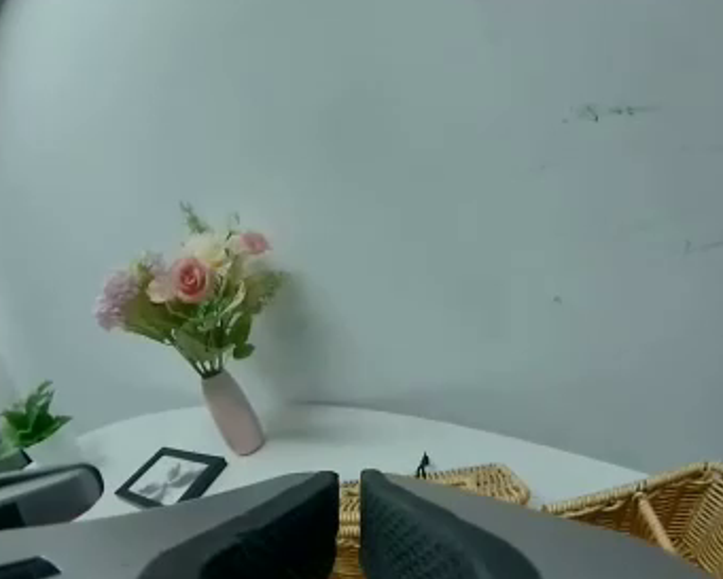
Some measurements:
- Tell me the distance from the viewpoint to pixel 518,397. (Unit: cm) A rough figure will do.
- It's roughly 39 centimeters from the lens.
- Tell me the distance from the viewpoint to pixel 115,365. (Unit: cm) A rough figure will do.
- It's roughly 70 centimeters from the lens.
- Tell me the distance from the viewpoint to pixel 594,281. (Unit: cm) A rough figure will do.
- It's roughly 32 centimeters from the lens.
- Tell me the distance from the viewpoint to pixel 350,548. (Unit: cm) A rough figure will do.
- It's roughly 19 centimeters from the lens.
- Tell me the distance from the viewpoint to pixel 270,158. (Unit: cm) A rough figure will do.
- It's roughly 41 centimeters from the lens.
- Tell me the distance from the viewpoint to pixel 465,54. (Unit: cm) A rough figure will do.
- It's roughly 30 centimeters from the lens.
